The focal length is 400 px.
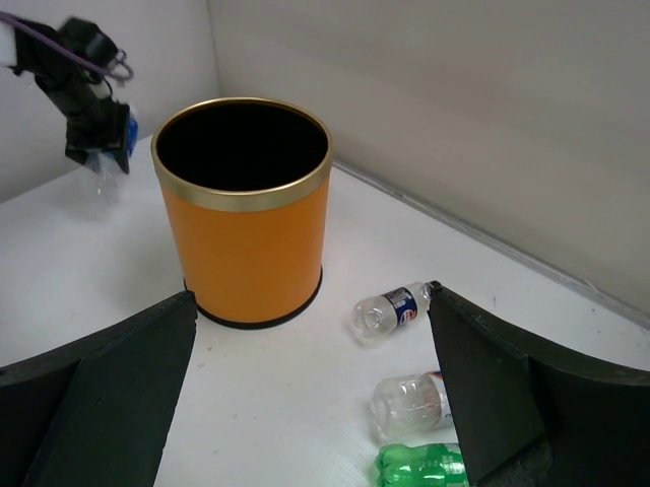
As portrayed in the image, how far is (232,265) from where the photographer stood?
0.509 m

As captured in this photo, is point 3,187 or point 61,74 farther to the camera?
point 3,187

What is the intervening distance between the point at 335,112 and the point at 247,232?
0.530m

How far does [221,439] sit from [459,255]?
51.2cm

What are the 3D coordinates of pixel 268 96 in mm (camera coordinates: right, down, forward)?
(-147, -375, 1004)

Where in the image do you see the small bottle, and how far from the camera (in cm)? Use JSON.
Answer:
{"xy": [391, 312], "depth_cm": 59.1}

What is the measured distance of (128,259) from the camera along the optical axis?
2.243 feet

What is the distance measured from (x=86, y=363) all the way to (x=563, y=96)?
72.1 cm

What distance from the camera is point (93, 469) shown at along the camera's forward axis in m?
0.084

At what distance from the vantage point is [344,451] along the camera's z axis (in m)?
0.504

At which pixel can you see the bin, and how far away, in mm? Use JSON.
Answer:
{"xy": [245, 222], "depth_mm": 453}

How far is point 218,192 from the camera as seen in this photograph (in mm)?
424

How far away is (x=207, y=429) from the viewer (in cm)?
50.9

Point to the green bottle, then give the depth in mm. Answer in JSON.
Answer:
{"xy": [423, 465], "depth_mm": 456}

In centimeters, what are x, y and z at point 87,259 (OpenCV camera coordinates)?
(-40.6, 2.2, 67.6)

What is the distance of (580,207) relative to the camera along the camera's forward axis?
687 millimetres

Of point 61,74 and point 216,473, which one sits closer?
point 216,473

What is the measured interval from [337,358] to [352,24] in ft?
2.016

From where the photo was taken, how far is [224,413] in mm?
524

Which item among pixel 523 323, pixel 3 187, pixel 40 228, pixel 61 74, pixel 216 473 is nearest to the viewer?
pixel 216 473
